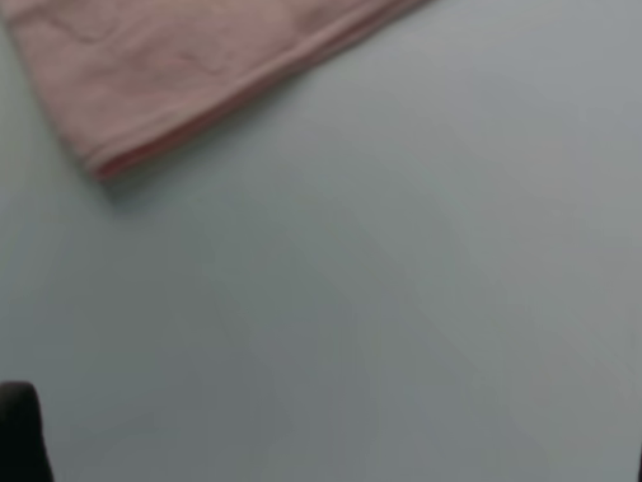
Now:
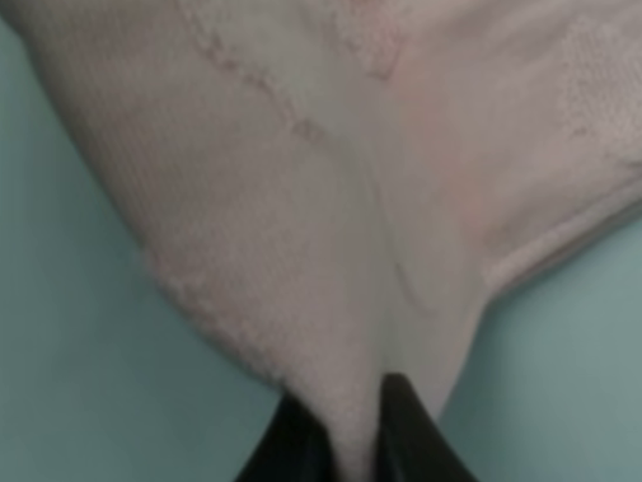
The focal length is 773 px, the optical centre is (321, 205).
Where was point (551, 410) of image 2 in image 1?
[352, 200]
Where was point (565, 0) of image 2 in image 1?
out of view
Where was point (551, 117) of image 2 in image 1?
[355, 12]
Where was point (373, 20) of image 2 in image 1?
out of view
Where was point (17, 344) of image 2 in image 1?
[30, 147]
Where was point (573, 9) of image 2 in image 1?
out of view
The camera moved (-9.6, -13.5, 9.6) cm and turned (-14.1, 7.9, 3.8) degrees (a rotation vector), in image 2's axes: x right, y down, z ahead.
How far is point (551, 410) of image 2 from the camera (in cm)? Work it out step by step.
In image 1: (352, 200)
Lens distortion: small
Without the rotation = (352, 200) rotated by (14.1, -7.9, -3.8) degrees = (237, 6)
Shift in y = 6 - 410 = -404 px
Pixels from centre = 6 - 205 = -199 px
Depth = (focal length * move down - pixels from centre * move ahead) / shift = (773 * (-13.5) - (-199) * 9.6) / (-404) = (-10435.5 - (-1910.4)) / (-404) = -8525.1 / (-404) = 21.1 cm
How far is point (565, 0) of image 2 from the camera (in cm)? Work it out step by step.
In image 1: out of view, so can't triangulate
Estimated depth ~ 20.1 cm
